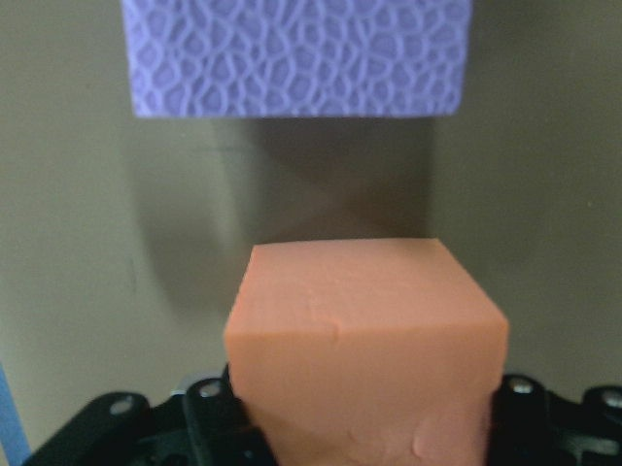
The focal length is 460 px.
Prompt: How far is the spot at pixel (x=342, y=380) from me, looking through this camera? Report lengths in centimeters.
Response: 10.3 centimeters from the camera.

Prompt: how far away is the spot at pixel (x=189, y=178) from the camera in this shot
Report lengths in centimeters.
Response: Roughly 14.6 centimeters from the viewpoint.

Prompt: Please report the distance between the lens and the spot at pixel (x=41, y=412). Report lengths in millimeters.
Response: Its depth is about 168 millimeters.

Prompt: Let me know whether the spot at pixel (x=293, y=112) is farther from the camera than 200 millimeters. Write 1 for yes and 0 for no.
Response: 0

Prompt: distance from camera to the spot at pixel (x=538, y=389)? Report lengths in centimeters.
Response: I'd say 11.1 centimeters.

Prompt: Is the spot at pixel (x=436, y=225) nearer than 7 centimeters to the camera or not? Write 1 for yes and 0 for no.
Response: 0

